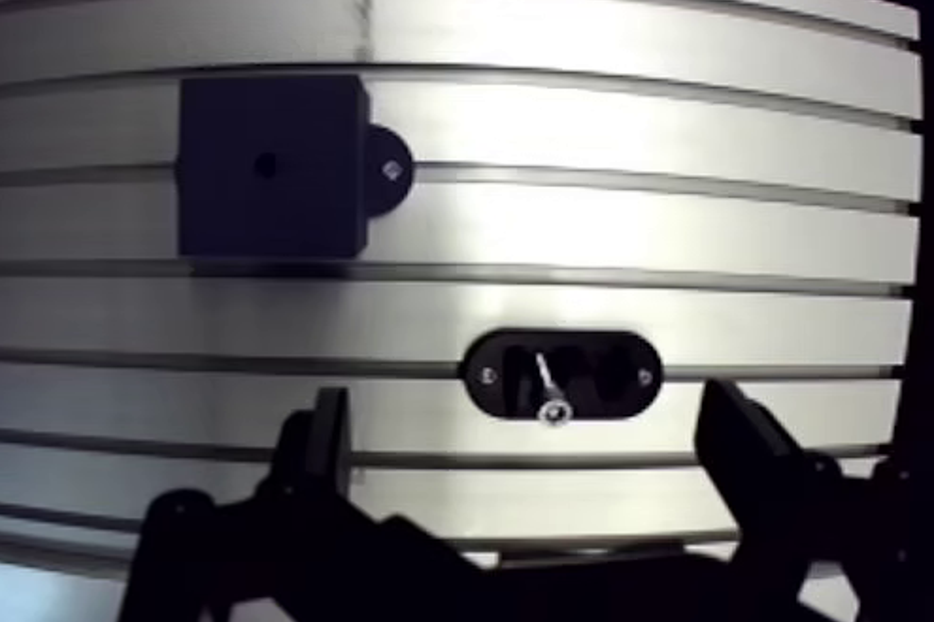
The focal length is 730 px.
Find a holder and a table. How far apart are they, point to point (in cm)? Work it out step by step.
Holder: pixel (617, 374), depth: about 34.3 cm
Table: pixel (644, 93), depth: about 34.4 cm
Difference across the image: about 14.4 cm
Depth difference = 34.4 - 34.3 = 0.1 cm
Straight-line distance = sqrt(difference across the image^2 + depth difference^2) = sqrt(14.4^2 + 0.1^2) = 14.4 cm
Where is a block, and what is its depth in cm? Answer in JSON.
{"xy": [268, 164], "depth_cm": 28.5}
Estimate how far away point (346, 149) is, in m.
0.28
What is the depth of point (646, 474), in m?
0.38
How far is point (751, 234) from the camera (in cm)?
35.2
